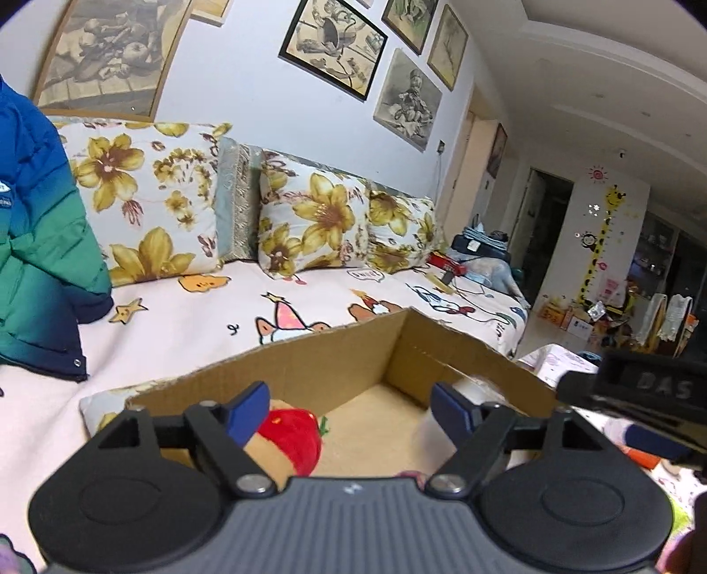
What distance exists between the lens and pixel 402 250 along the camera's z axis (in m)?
1.223

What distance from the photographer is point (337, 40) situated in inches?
35.08

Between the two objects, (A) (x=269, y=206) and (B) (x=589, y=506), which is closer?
(B) (x=589, y=506)

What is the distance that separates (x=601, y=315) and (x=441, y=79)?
112.07 inches

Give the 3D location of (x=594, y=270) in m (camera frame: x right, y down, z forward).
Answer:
(2.605, -0.442, 2.844)

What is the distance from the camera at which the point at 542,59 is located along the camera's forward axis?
1.424 meters

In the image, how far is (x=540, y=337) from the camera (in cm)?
255.3

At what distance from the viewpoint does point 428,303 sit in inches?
41.01

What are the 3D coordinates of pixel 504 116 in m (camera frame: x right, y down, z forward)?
(1.353, -1.727, 2.332)

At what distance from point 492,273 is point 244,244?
1233 mm

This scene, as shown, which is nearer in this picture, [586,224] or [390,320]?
[390,320]

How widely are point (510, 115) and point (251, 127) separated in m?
2.671

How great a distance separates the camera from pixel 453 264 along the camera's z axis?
1587 mm

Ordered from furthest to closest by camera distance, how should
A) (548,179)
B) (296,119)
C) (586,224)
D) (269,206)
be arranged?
1. (548,179)
2. (586,224)
3. (296,119)
4. (269,206)

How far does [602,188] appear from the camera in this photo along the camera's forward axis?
2.639m

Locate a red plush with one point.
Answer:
(292, 435)

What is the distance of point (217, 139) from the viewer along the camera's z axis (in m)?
0.615

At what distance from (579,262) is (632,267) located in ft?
2.646
